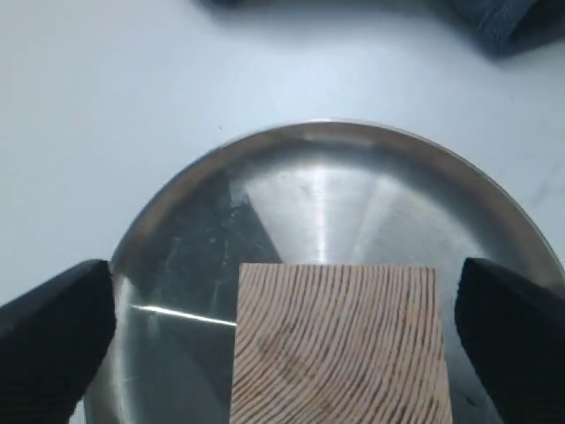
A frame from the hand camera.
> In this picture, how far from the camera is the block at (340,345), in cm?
It's about 16.3cm away.
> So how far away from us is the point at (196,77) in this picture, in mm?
Its depth is about 328mm.
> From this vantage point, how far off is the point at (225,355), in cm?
Roughly 23.9cm.
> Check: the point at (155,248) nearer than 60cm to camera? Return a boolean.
true
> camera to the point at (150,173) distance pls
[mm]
301mm from the camera.
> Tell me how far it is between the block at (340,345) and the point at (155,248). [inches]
~5.7in
